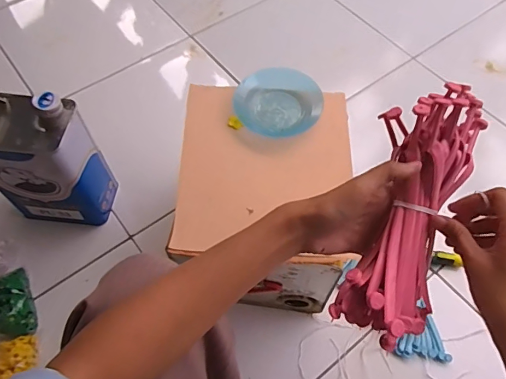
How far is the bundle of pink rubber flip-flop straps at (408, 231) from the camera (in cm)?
34.8
